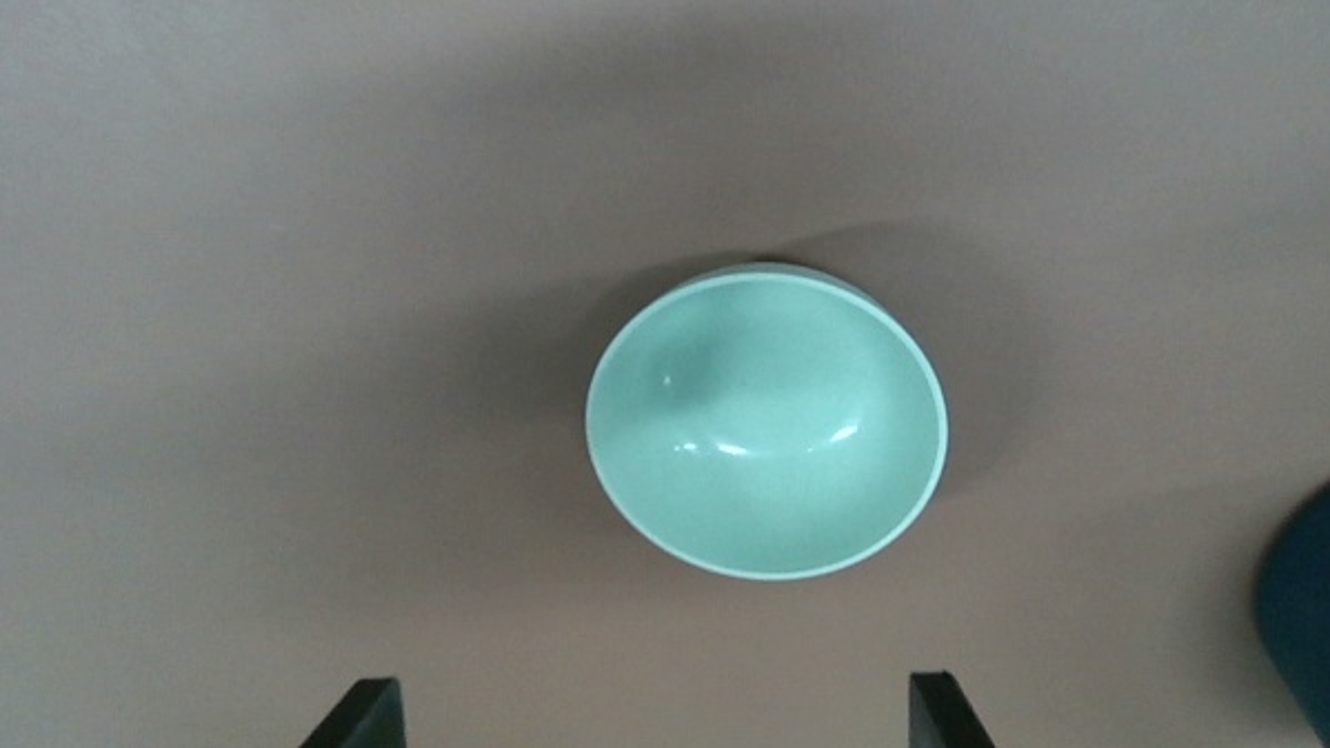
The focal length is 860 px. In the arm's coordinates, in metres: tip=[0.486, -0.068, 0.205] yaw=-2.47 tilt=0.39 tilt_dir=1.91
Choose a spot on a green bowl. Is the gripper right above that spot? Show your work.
Green bowl: at (767, 413)
Where the gripper would land: (750, 282)
Error right in the picture ≈ 0.008 m
Error up in the picture ≈ -0.064 m
Picture right, in the arm's axes = (cos(yaw), sin(yaw)) = (cos(-2.47), sin(-2.47)) = (-0.783, -0.622)
Picture up, in the arm's axes = (-sin(yaw), cos(yaw)) = (0.622, -0.783)
Move = error right × picture right + error up × picture up = 0.008 × (-0.783, -0.622) + (-0.064) × (0.622, -0.783) = (-0.046, 0.045) m
Target = tip + move = (0.486, -0.068) + (-0.046, 0.045) = (0.440, -0.023) m
Distance to move = √((-0.046)² + 0.045²) = 0.064 m
Lined up (within 0.02 m)? 0.064 ≥ 0.02, so no
